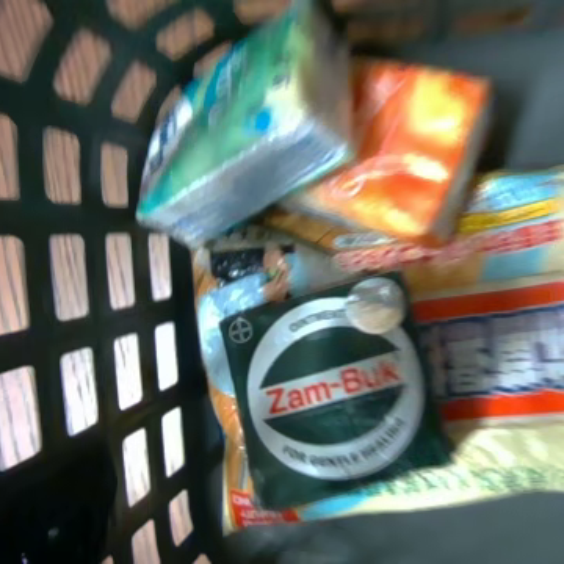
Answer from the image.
Input: After turning the picture upside down, would the green packet at (x=339, y=414) end up nearer the bottom edge than the orange packet at (x=395, y=196)?
Output: no
Input: Sliding the camera sideways to get the orange packet at (x=395, y=196) out of the shot quickest, which way should it move, right or left?
Output: left
Input: To hold on to the orange packet at (x=395, y=196) with a single half-width crop, which side should I cut away, left or right?
Output: left
